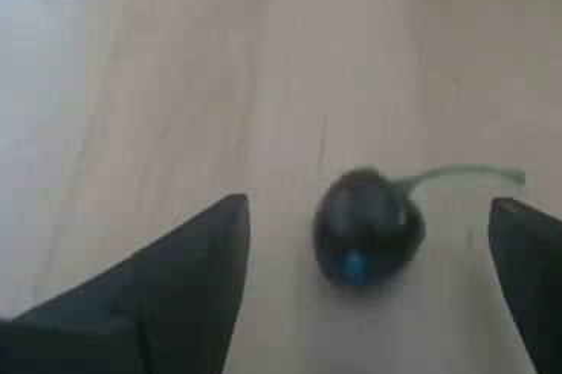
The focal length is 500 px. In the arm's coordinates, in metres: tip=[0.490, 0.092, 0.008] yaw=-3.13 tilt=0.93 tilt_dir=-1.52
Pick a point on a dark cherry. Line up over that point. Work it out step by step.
Dark cherry: at (367, 226)
Where the gripper would land: (379, 229)
Error right in the picture ≈ -0.003 m
Error up in the picture ≈ 0.000 m
Picture right, in the arm's axes = (cos(yaw), sin(yaw)) = (cos(-3.13), sin(-3.13)) = (-1.000, -0.012)
Picture up, in the arm's axes = (-sin(yaw), cos(yaw)) = (0.012, -1.000)
Move = error right × picture right + error up × picture up = -0.003 × (-1.000, -0.012) + 0.000 × (0.012, -1.000) = (0.003, 0.000) m
Goal = tip + move = (0.490, 0.092) + (0.003, 0.000) = (0.493, 0.092) m
Length of the move = √(0.003² + 0.000²) = 0.003 m
Lined up already (within 0.02 m)? 0.003 < 0.02, so yes
